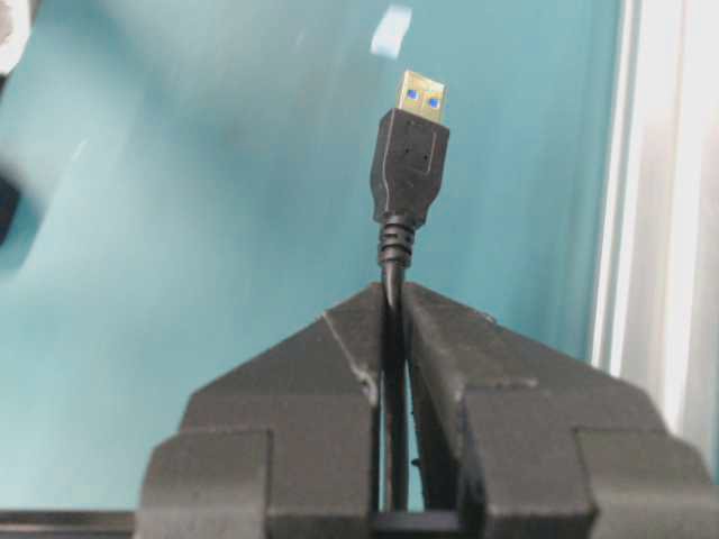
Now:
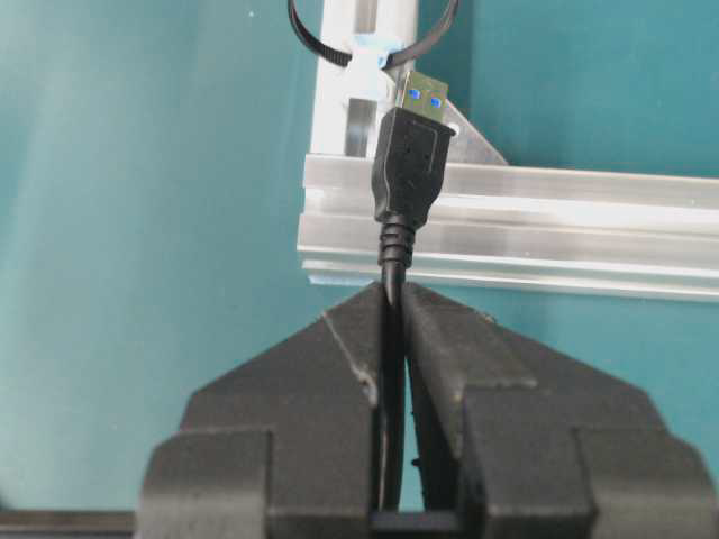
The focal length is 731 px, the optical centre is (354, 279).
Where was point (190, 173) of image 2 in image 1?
out of view
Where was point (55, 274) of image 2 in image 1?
out of view
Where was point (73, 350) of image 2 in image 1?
out of view
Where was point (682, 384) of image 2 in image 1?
out of view
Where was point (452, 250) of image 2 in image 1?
out of view
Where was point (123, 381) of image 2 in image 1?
out of view
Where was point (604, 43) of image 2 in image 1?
out of view
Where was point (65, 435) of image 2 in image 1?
out of view
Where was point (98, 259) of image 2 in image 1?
out of view
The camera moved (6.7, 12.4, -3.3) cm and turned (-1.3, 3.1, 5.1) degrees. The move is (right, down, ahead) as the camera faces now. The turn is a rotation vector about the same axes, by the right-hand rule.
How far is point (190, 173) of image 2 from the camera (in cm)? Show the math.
In image 1: out of view, so can't triangulate
Depth: about 24.1 cm
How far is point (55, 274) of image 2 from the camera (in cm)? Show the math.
In image 1: out of view, so can't triangulate
Depth: about 23.2 cm
